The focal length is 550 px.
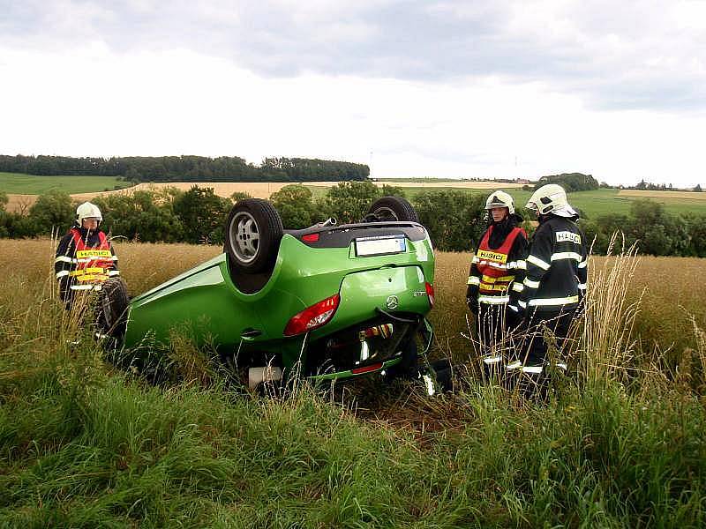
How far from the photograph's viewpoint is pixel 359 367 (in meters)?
3.84

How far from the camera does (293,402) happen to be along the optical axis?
3.24 m

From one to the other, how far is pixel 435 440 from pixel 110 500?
6.41 ft

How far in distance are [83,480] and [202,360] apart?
1.50 metres

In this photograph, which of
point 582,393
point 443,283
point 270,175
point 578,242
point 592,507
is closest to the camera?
point 592,507

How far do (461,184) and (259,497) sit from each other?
70.7m

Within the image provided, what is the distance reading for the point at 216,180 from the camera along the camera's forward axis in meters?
56.7

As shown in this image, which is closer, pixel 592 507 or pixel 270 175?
pixel 592 507

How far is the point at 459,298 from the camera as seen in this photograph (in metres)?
6.38

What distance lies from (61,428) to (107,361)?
3.72 feet

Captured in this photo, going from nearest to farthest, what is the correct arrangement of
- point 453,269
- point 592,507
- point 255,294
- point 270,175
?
1. point 592,507
2. point 255,294
3. point 453,269
4. point 270,175

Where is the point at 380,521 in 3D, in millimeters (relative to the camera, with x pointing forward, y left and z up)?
(2342, -118, -1095)

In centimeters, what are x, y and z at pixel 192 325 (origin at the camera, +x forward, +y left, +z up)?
(417, 121, -47)

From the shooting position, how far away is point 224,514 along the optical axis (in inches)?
92.4

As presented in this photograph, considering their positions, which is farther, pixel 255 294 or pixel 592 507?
pixel 255 294

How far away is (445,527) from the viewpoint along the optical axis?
2289mm

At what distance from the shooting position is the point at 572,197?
230 ft

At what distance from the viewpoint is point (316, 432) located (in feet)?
9.92

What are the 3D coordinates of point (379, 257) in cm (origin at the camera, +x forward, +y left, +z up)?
(370, -18, 4)

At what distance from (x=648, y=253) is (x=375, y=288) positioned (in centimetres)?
5729

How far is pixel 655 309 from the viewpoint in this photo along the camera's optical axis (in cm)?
526

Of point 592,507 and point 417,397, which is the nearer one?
point 592,507

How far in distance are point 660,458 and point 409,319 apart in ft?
6.06
